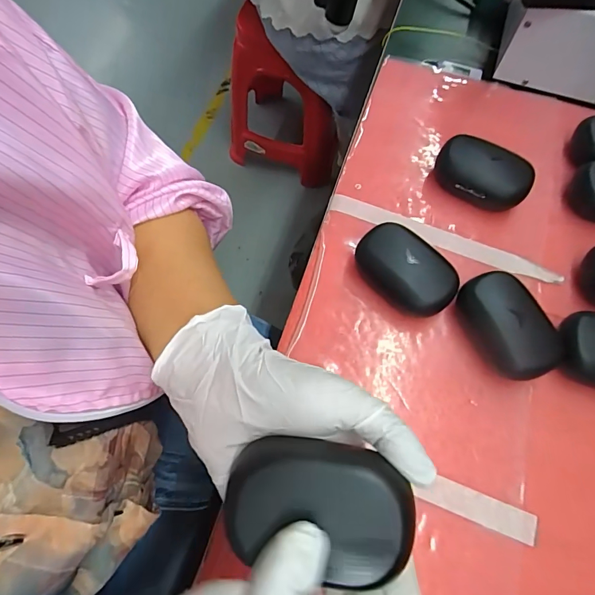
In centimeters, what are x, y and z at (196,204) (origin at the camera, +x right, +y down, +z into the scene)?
(-7.4, -6.8, 29.1)

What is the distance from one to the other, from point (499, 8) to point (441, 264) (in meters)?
0.410

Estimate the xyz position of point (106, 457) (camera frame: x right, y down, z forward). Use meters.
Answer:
(-0.094, 0.079, 0.195)

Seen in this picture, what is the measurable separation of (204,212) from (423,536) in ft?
0.921

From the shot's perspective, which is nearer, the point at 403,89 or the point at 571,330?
the point at 571,330

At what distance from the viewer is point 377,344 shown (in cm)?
32.2

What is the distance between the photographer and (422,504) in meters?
0.275

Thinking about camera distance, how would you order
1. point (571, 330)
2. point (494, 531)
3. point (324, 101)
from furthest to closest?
point (324, 101)
point (571, 330)
point (494, 531)

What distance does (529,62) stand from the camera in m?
0.421

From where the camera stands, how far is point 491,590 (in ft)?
0.847

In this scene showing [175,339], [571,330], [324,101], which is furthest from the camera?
[324,101]

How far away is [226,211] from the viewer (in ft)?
1.026

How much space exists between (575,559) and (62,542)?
31.1 centimetres

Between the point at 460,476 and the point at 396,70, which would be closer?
the point at 460,476

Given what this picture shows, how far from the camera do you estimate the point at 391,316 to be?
0.333 meters

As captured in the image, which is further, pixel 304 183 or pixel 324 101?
pixel 304 183

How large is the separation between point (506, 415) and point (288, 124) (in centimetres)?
151.6

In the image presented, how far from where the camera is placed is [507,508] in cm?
27.6

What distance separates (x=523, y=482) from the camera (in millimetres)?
283

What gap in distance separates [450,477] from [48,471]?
0.823 feet

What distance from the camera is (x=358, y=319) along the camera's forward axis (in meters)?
0.332

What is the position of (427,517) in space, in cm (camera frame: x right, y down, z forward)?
(9.0, 15.2, 27.2)

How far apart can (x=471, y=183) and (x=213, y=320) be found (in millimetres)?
274
